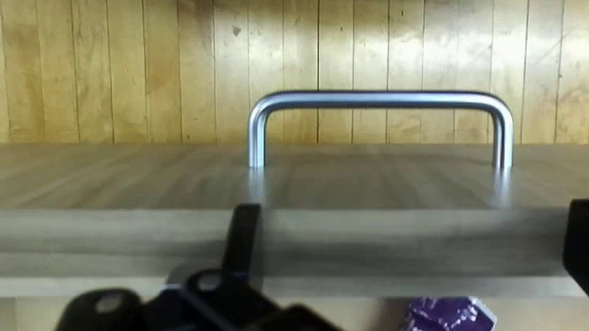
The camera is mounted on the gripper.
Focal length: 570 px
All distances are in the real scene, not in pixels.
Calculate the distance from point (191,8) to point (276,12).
13.9 centimetres
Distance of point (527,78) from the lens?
95.2 centimetres
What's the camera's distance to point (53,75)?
94.6 centimetres
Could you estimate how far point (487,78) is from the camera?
95.3 centimetres
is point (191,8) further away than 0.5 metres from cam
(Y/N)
Y
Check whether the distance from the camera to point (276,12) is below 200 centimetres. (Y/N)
Y
